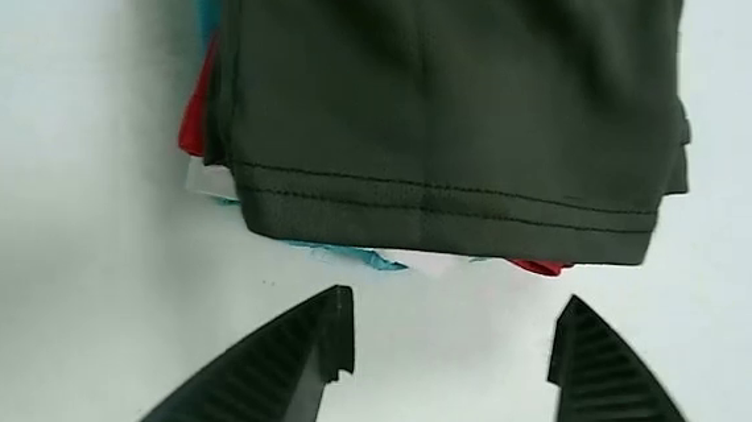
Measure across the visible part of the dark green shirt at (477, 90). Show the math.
True size ~ 15.1 cm
Endpoints: (195, 90), (677, 90)
Apparent size = 677 - 195 = 482 px
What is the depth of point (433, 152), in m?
0.15
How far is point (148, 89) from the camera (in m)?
0.23
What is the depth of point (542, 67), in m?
0.18
